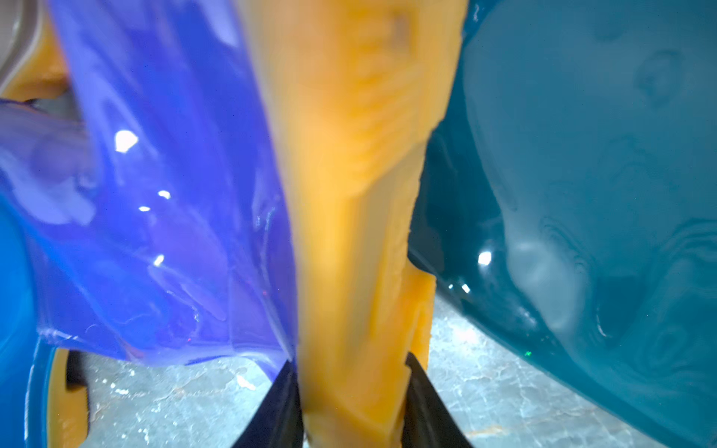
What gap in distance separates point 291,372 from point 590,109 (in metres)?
0.159

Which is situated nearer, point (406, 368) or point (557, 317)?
point (406, 368)

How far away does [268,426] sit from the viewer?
0.201 feet

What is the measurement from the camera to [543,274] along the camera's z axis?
0.128 m

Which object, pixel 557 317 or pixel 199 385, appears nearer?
pixel 557 317

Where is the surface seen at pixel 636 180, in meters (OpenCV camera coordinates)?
(0.127, -0.017, 0.111)

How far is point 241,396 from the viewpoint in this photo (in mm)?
188

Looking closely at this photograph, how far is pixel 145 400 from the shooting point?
0.694 feet

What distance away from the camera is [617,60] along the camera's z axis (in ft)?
0.351

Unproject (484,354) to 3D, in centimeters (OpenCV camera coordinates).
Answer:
(7.8, 7.2, 14.6)

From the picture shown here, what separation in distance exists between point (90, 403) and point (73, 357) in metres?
0.042

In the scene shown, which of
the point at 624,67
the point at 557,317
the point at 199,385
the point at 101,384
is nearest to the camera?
the point at 624,67

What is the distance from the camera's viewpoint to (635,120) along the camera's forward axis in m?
0.108

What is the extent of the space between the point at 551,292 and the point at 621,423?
0.079m

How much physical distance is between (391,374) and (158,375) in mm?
226

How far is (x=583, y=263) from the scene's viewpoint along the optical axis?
0.122m

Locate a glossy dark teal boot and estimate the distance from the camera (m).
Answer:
(582, 174), 0.115 m

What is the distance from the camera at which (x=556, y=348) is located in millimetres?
133
